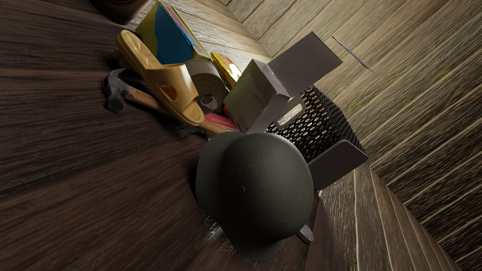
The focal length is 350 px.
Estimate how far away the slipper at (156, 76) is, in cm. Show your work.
Edge pixels: (122, 30), (200, 125)
Actual size parallel to the image plane ≈ 26.9 cm
Size in the image = sqrt((200 - 122)^2 + (125 - 30)^2) = 123 px
Depth = focal length * actual size / size in the image = 350 * 26.9 / 123 = 76.5 cm
